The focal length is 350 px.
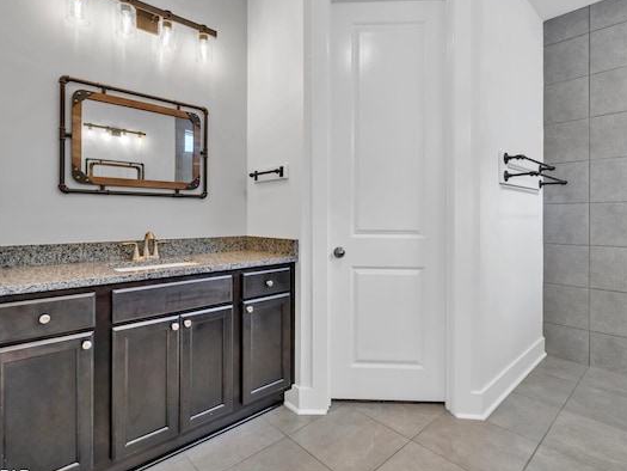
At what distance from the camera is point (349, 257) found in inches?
82.7

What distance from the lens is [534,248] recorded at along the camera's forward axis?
2672 mm

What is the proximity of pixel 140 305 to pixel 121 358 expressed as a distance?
0.22 metres

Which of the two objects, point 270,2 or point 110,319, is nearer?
point 110,319

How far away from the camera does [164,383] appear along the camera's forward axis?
1641 millimetres

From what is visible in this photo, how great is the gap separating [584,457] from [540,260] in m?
1.48

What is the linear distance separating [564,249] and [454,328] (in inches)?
57.1

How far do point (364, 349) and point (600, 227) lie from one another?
6.58 feet

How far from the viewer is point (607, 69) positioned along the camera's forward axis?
2.49 m

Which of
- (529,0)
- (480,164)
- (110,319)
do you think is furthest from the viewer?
(529,0)

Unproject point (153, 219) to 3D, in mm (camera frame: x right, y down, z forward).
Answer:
(-943, -100, 2106)

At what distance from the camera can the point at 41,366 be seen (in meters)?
1.33

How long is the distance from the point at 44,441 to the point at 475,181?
225 cm

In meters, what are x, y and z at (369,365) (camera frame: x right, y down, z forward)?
(0.33, 0.76, 2.15)

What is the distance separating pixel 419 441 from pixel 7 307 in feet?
6.03

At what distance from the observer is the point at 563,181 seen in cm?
269

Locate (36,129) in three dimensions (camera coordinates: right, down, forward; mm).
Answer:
(-1335, -514, 1703)

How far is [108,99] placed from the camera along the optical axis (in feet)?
6.18

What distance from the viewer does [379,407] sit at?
6.99 feet

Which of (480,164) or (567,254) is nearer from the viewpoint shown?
(480,164)

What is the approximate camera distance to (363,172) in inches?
81.4

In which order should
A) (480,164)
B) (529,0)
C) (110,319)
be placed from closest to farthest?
(110,319) < (480,164) < (529,0)
